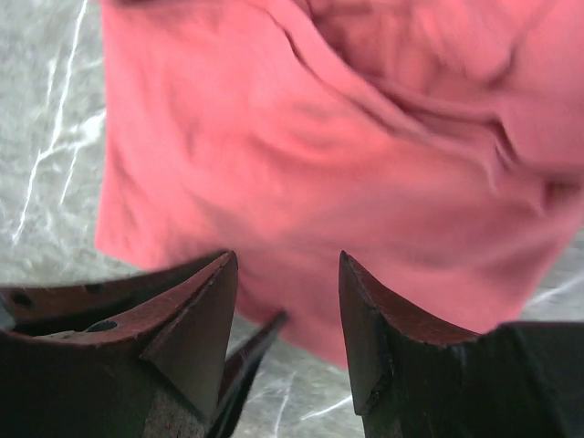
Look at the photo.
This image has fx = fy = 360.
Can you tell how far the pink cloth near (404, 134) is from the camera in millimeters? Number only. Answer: 164
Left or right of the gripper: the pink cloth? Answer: right
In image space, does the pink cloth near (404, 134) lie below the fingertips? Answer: no
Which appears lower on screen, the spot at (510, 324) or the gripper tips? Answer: the spot at (510, 324)
